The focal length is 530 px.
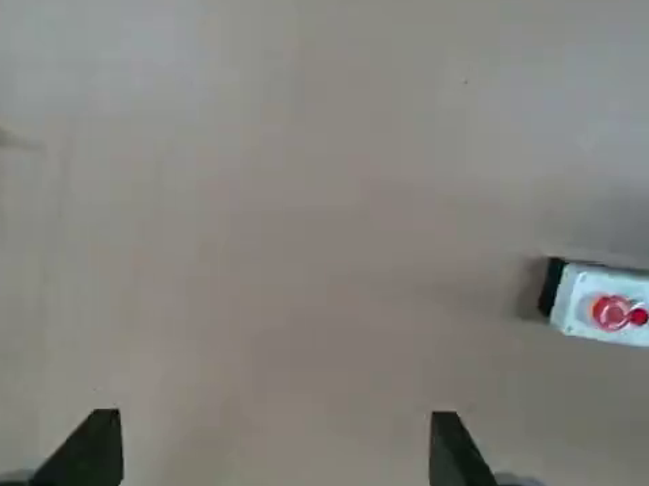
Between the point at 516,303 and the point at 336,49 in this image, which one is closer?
the point at 336,49

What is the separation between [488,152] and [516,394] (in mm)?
303

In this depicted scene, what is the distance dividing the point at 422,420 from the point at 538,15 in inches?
19.03

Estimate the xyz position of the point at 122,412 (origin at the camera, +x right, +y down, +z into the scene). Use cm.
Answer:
(-25.3, 21.2, 64.6)

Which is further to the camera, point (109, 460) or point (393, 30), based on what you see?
point (393, 30)

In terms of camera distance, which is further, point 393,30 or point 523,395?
point 523,395

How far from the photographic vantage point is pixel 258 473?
26.43 inches

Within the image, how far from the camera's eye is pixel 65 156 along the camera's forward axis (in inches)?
22.52

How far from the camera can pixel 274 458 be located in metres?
0.667

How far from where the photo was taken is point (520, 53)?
1.847 ft

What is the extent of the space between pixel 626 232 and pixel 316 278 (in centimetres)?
36.1

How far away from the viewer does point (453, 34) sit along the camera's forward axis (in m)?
0.556

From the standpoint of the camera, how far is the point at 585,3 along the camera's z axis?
554 millimetres

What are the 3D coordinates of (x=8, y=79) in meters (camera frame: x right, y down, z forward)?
(-0.339, -0.176, 0.551)

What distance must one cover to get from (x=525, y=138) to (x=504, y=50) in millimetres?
96

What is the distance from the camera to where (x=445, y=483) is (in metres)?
0.124

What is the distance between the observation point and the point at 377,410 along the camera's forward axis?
0.656 meters

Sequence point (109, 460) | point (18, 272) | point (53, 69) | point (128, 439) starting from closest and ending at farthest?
point (109, 460) < point (53, 69) < point (18, 272) < point (128, 439)

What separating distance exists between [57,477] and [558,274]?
1.915 feet

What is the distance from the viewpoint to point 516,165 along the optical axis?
591 millimetres

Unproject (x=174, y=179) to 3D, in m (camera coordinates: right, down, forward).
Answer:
(-0.168, -0.071, 0.582)

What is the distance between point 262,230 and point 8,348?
0.345 meters

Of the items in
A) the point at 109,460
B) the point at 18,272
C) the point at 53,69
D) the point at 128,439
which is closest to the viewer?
the point at 109,460
